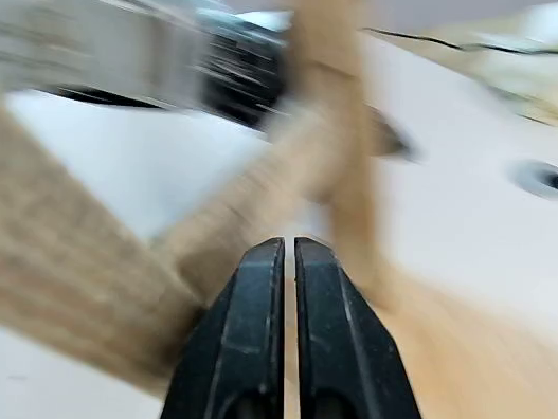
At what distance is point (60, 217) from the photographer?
0.071 m

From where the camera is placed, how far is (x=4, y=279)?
0.217ft

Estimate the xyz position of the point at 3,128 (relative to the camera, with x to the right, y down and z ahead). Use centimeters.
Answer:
(-5.3, -1.5, 6.4)

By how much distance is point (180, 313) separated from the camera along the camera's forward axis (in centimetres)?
7.4

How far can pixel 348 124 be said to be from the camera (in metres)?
0.141

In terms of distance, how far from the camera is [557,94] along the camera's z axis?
0.366m

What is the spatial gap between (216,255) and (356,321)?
4.6 cm

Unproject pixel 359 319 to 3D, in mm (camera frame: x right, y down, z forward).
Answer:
(16, 21, 61)

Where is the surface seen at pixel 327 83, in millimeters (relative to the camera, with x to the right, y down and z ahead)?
(20, -53, 140)

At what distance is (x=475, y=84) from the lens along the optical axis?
0.500 m

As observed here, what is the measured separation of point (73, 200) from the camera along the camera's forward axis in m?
0.073

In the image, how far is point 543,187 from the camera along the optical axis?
310 millimetres

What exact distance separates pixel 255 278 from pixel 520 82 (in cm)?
46.6

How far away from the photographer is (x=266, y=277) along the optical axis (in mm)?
69
